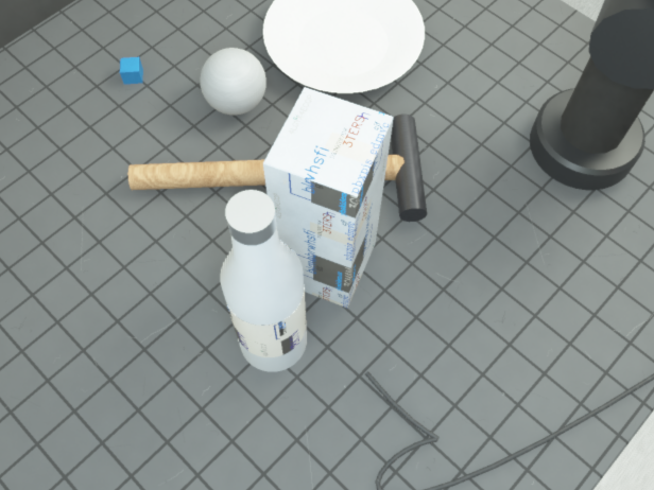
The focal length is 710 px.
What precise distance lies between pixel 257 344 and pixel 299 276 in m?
0.085

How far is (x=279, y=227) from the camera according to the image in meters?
0.563

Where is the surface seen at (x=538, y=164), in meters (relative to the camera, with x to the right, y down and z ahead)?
(0.214, -0.081, 0.720)

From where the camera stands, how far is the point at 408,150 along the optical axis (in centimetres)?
70.1

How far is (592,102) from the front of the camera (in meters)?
0.638

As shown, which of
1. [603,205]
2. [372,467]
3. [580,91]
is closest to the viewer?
[372,467]

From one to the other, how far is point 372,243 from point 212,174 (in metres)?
0.169

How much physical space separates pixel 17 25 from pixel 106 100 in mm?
255

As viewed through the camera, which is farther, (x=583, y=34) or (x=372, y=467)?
(x=583, y=34)

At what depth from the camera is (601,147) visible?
2.236 feet

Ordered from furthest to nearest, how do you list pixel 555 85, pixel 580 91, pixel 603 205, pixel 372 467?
pixel 555 85 > pixel 603 205 > pixel 580 91 > pixel 372 467

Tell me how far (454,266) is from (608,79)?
0.212m

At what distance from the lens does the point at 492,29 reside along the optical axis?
809 mm

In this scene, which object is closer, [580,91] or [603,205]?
[580,91]

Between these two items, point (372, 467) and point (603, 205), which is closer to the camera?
point (372, 467)

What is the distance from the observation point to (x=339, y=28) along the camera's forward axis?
0.803 m

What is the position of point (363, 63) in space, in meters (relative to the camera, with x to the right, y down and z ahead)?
(0.040, -0.199, 0.780)

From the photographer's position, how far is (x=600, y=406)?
0.609 meters

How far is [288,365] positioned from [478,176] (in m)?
0.273

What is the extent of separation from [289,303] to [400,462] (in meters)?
0.184

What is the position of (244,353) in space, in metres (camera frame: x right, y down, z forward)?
(-0.071, 0.094, 0.614)

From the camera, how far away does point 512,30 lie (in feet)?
2.652

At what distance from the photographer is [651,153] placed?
0.733 metres
